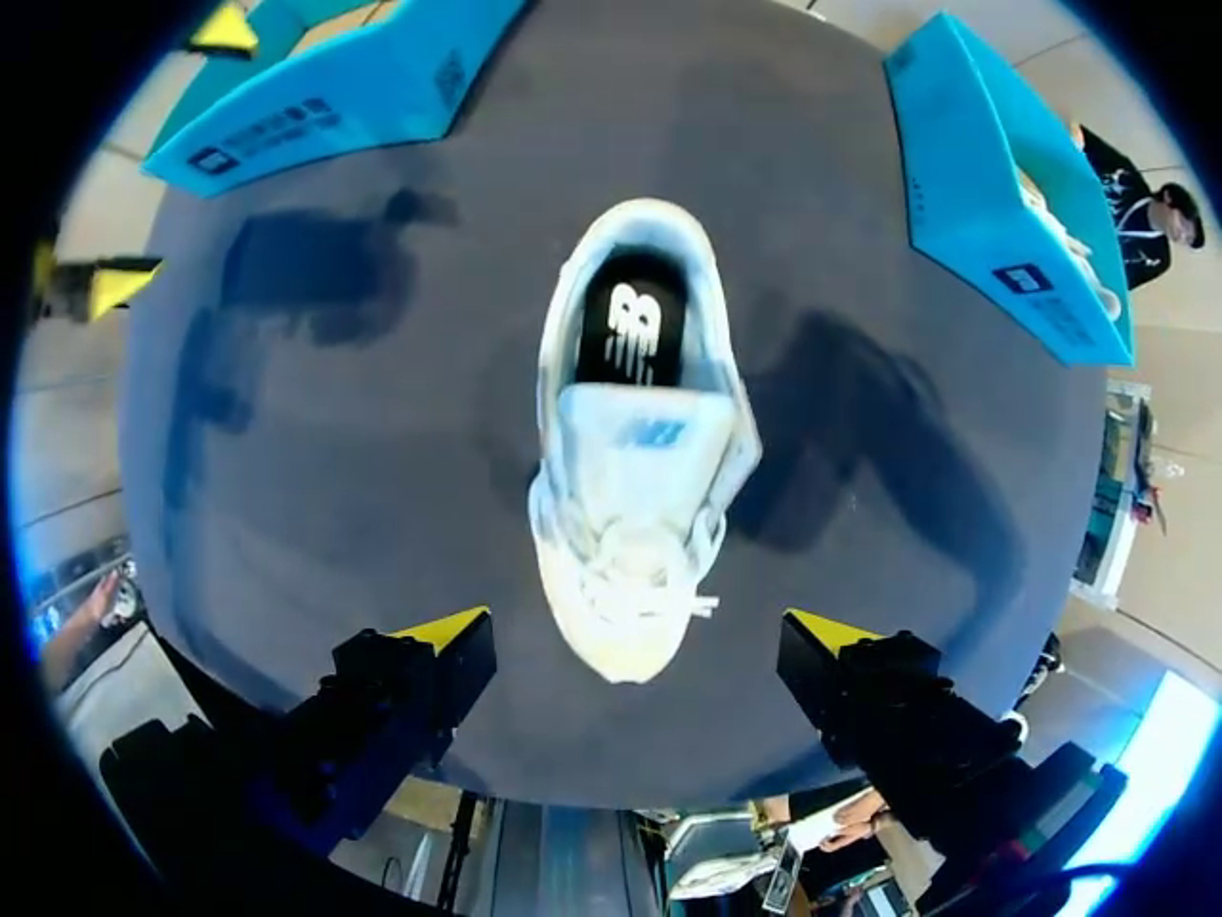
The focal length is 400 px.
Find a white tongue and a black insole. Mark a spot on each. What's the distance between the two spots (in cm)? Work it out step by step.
White tongue: at (642, 447), depth ≈ 15.6 cm
Black insole: at (613, 358), depth ≈ 21.3 cm
Gap in the image plane ≈ 5.4 cm
Depth gap = 21.3 - 15.6 = 5.7 cm
Total distance = sqrt(gap in the image plane^2 + depth gap^2) = sqrt(5.4^2 + 5.7^2) = 7.9 cm
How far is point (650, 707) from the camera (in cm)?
31.5
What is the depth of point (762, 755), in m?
0.348
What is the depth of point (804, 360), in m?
0.272
